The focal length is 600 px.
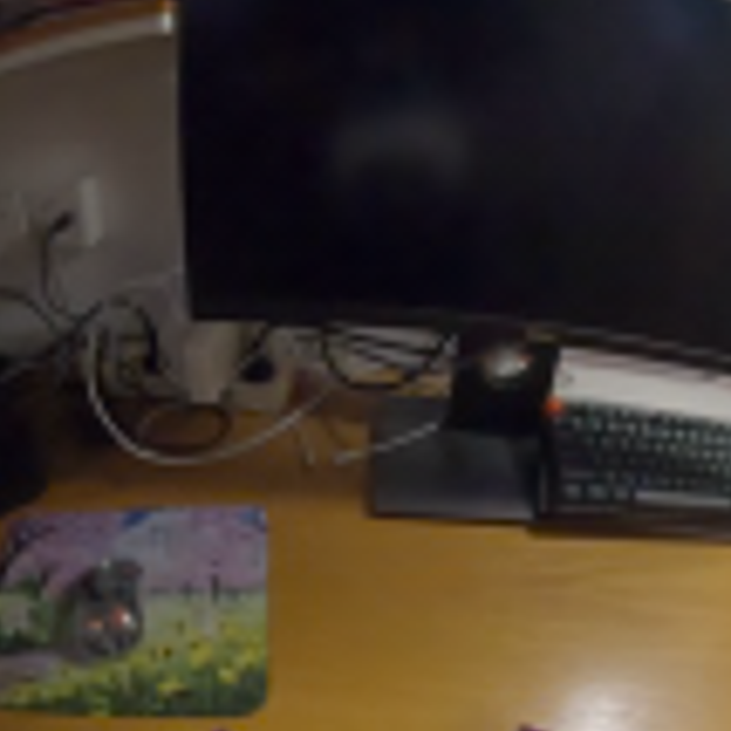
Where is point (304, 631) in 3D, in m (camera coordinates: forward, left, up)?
(0.429, 0.049, -0.204)

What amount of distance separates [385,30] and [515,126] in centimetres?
11.2

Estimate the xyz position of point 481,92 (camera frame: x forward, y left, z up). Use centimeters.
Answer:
(38.1, -7.7, 19.6)

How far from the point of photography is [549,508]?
1.714 ft

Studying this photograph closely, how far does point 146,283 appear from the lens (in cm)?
72.2

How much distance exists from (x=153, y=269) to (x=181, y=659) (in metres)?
0.495

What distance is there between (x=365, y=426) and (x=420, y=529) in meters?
0.161

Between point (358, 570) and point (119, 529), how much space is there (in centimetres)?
22.7

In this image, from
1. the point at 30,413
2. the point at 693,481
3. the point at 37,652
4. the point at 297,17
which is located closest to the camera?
the point at 297,17

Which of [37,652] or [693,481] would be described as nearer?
[37,652]

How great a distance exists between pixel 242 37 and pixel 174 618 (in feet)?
1.449

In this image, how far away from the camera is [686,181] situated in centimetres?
39.7

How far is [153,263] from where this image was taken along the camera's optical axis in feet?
2.366

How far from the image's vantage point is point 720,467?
0.545 meters

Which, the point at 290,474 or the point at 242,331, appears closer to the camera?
the point at 290,474

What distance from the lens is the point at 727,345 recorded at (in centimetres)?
45.8

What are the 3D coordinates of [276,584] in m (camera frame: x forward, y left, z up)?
(0.468, 0.075, -0.178)

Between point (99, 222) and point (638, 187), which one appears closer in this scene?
point (638, 187)

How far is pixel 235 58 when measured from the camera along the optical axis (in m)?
0.374

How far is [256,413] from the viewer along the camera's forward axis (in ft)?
2.215

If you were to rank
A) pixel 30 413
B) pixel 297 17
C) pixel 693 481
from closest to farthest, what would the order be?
pixel 297 17 < pixel 693 481 < pixel 30 413

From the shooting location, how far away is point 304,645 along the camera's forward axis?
1.368 ft

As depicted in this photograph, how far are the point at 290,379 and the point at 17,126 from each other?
1.645ft
